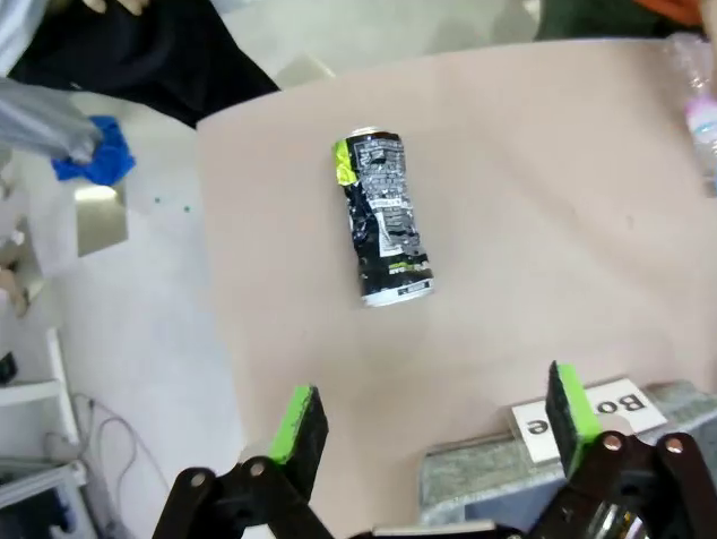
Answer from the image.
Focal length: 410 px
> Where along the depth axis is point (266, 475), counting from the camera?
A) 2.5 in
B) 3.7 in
B
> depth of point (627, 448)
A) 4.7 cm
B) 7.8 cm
B
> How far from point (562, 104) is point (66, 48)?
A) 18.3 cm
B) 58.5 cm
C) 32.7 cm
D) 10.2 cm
B
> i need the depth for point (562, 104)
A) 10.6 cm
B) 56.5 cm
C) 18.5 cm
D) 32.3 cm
D
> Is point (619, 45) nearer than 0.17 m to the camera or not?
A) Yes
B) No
B
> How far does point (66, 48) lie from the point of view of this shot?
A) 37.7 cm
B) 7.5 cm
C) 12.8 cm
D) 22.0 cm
A
